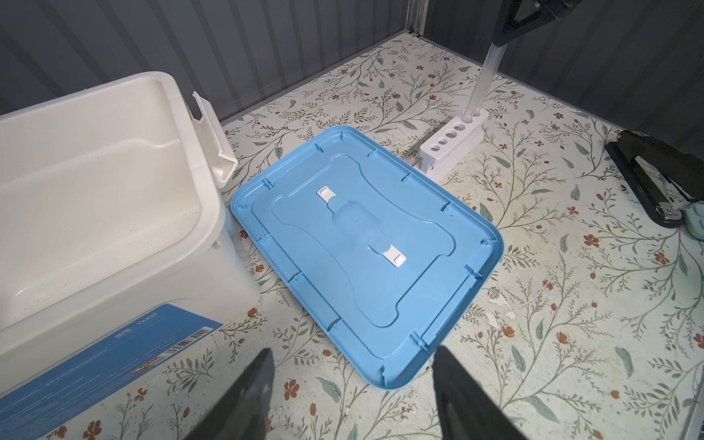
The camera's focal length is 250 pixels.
the depth move for the blue lid to reach the blue label, relative to the camera, is closer
toward the blue label, the camera-relative depth direction for the white bin located at (x=116, y=243): closer
Horizontal move in the image needed to bring the white bin located at (x=116, y=243) to the blue lid: right.
from the camera's view, the blue label is, relative to the blue lid, on the left.
Toward the blue label, the blue lid must move in the image in this vertical direction: down.
Toward the blue label, the white bin located at (x=116, y=243) must move in the image in this vertical direction: down.
